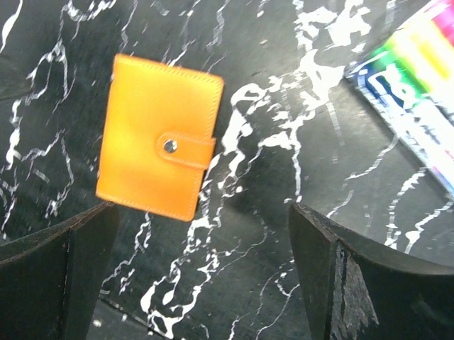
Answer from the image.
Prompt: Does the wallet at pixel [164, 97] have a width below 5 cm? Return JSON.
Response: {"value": false}

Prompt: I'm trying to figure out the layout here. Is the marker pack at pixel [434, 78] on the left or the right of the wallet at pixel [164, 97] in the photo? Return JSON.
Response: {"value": "right"}

